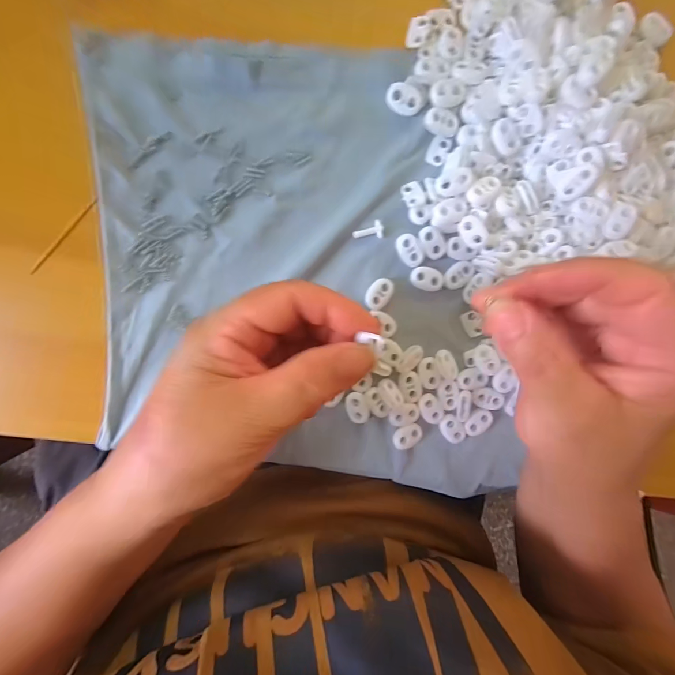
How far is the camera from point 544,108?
0.201 metres

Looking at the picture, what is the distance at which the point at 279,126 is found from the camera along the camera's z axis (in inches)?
7.99

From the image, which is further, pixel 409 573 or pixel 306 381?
pixel 409 573

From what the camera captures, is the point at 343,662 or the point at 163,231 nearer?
the point at 343,662

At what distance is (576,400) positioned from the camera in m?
0.130

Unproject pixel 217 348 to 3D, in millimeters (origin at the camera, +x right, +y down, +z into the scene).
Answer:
(-47, 4, 129)

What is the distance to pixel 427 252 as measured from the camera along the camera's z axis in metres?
0.217

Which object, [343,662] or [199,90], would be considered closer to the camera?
[343,662]

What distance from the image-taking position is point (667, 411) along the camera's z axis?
0.415ft

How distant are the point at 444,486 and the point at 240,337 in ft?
0.645

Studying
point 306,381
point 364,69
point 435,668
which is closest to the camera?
point 306,381

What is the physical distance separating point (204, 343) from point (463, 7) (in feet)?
0.846

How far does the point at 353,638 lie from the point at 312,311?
16.2 cm

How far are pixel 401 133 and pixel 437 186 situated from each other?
4.2cm

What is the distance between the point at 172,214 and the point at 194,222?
0.043 feet

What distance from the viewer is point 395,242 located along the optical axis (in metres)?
0.217

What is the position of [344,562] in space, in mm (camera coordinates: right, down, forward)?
(4, 141, 206)

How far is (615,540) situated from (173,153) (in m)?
0.350

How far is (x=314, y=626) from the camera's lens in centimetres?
16.6

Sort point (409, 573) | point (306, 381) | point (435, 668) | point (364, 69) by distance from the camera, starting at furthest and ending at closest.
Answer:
point (364, 69) > point (409, 573) > point (435, 668) > point (306, 381)

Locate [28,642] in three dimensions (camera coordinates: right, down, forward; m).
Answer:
(-0.147, 0.145, 0.156)

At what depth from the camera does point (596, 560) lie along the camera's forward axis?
19.5 cm

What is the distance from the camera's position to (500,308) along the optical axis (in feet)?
0.449
